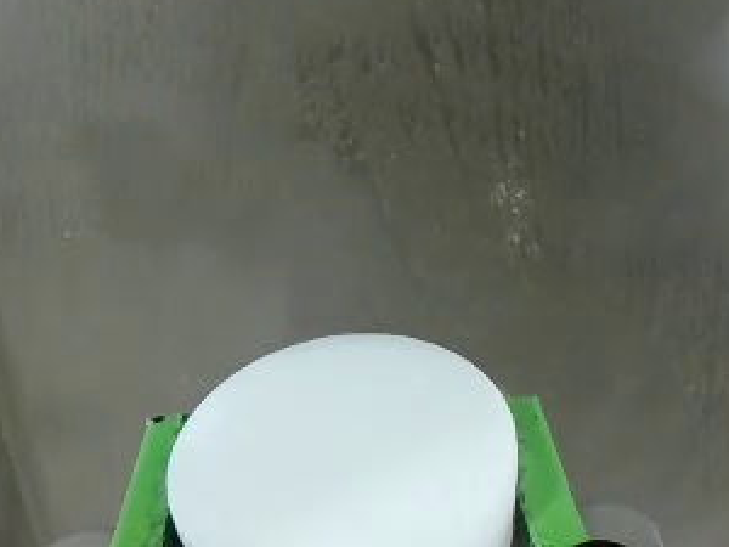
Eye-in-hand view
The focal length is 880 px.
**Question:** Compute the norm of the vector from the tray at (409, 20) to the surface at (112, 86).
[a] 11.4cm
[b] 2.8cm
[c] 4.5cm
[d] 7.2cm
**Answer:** d

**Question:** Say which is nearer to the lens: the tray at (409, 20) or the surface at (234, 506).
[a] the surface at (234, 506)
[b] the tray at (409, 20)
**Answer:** a

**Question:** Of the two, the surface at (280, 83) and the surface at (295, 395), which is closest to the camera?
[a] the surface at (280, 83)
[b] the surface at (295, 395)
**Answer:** b

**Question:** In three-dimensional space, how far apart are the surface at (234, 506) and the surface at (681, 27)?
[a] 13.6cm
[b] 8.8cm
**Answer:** a

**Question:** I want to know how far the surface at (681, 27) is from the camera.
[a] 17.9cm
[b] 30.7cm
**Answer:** a

